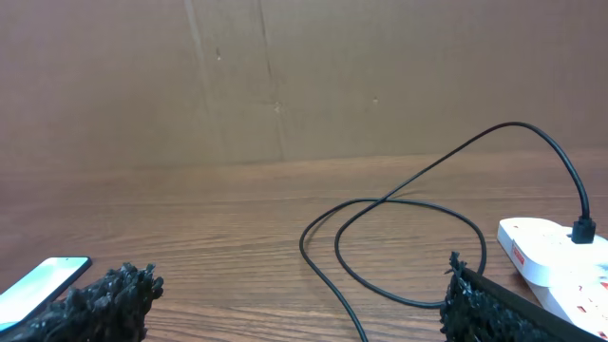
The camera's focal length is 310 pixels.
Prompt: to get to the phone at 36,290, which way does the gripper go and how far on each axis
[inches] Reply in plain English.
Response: 12.9 inches to the left, 8.7 inches down and 8.1 inches forward to get there.

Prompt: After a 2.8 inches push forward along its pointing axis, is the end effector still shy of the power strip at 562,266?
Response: Yes.

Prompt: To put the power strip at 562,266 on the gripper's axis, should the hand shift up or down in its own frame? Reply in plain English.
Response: For pointing at the power strip at 562,266, the required vertical shift in the end effector's frame is down.

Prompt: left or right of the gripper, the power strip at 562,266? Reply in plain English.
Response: I'm going with right.

